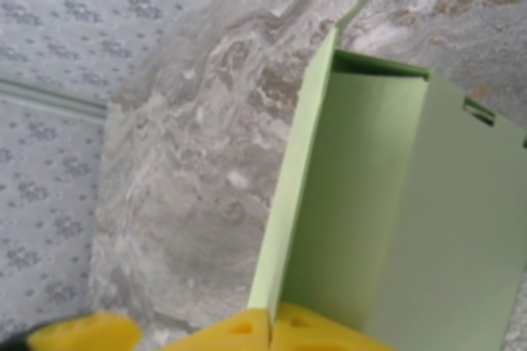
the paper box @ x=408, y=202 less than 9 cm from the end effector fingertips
yep
